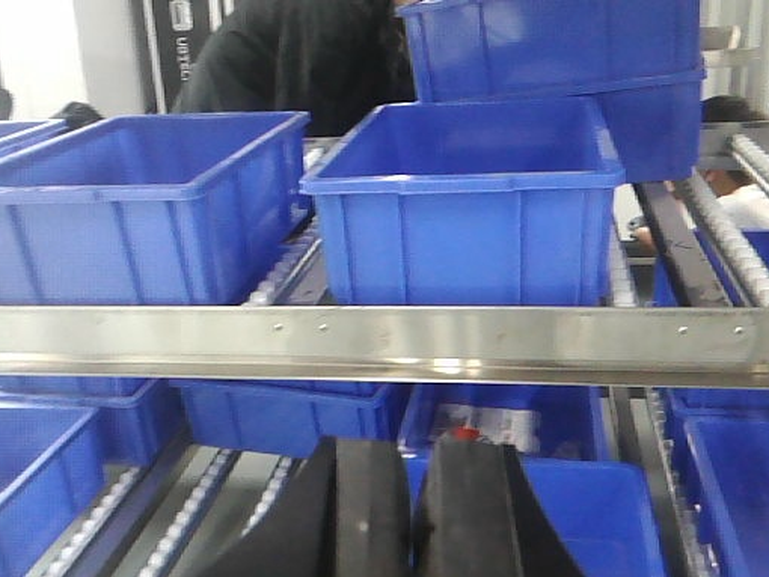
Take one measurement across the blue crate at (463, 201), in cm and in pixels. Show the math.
Real span: about 31.1 cm
Endpoints: (317, 201), (611, 201)
Span in the image = 611 - 317 = 294 px
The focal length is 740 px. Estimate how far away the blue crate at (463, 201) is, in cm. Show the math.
Distance = focal length * real span / span in the image = 740 * 31.1 / 294 = 78.3 cm
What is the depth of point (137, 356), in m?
0.923
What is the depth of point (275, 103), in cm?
177.6
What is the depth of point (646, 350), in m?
0.805
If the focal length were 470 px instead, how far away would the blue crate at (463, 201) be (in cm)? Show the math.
Distance = focal length * real span / span in the image = 470 * 31.1 / 294 = 49.7 cm
